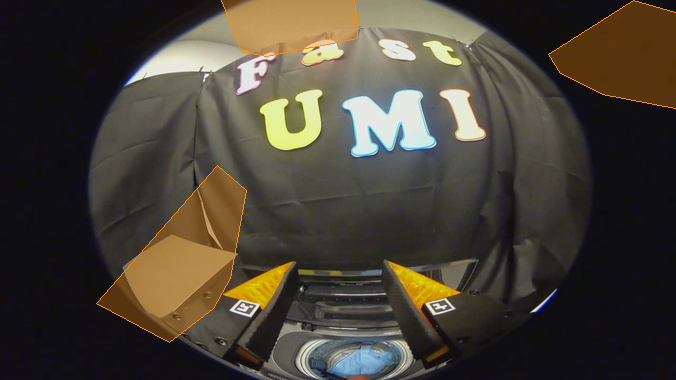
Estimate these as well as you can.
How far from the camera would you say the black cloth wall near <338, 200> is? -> around 0.777 meters
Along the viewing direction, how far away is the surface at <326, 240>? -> around 0.826 meters
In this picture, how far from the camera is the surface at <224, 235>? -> around 0.838 meters
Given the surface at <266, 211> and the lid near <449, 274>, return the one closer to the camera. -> the lid near <449, 274>
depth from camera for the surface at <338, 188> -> around 0.766 meters
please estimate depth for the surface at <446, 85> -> around 0.538 meters
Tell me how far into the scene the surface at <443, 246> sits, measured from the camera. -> around 0.748 meters
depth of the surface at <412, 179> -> around 0.691 meters
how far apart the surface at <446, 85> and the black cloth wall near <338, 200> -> around 0.851 meters
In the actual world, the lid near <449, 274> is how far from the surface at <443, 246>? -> around 0.697 meters
